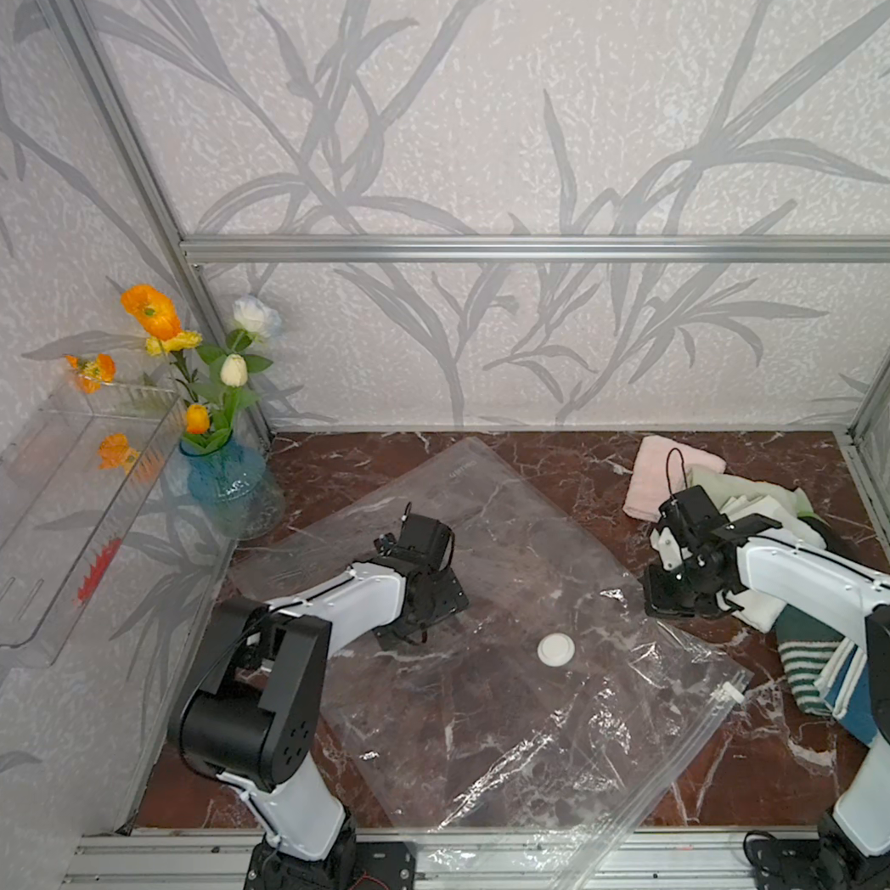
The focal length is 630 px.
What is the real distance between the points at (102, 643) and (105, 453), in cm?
25.9
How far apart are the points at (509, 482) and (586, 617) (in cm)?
30.7
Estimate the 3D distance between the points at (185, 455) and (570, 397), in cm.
66.8
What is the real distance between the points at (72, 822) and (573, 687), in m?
0.649
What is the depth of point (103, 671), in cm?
82.6
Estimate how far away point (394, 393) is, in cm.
121.2
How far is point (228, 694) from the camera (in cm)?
49.2
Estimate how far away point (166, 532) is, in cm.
96.6
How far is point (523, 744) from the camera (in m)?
0.840
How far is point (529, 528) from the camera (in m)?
1.086
